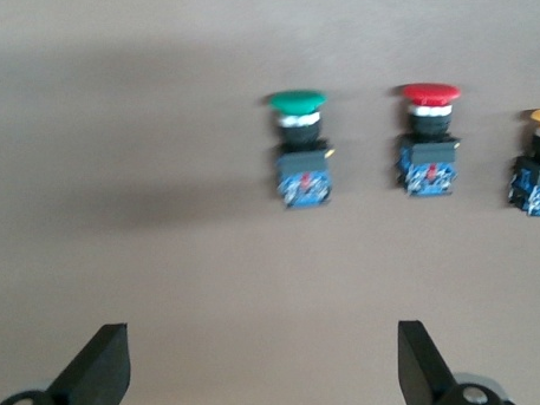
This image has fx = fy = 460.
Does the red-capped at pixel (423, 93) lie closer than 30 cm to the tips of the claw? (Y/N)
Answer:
Y
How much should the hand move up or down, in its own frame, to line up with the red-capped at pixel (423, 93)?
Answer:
up: 8.9 cm
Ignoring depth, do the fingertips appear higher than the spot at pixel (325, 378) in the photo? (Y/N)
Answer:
Y
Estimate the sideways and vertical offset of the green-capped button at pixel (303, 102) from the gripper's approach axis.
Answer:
right: 1.9 cm, then up: 8.4 cm
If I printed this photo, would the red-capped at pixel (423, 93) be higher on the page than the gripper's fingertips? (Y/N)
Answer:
Y
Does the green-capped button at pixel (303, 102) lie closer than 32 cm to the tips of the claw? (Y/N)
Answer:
Y
